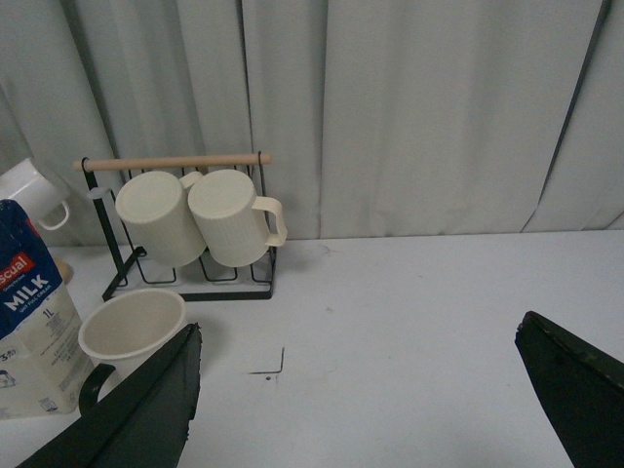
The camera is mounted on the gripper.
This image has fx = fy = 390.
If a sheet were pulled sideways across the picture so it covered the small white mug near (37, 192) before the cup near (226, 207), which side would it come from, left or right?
left
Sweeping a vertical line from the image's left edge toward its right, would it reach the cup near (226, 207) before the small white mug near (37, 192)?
no
